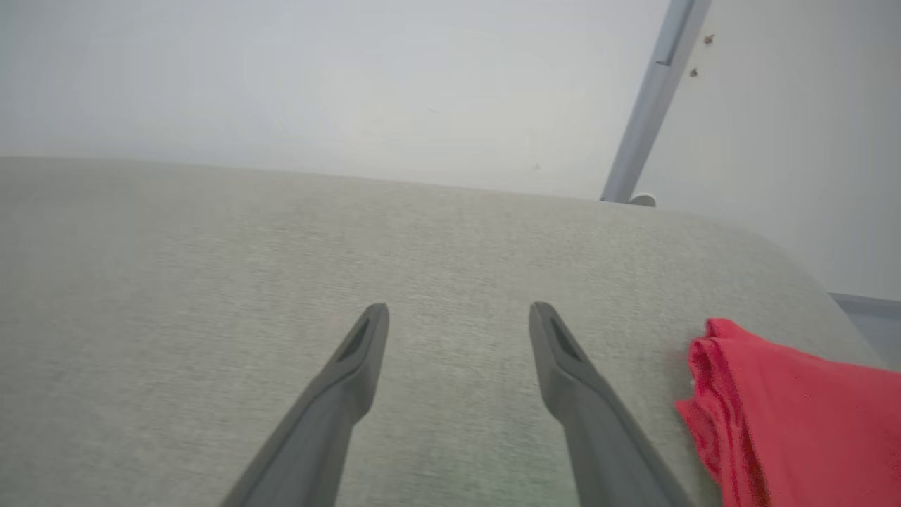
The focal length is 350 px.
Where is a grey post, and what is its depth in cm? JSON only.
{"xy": [651, 99], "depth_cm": 44.1}
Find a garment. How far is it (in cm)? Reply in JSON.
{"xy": [788, 415], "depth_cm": 14.1}
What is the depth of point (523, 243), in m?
0.27
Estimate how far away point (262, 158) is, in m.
0.53
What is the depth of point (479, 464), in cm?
15.1
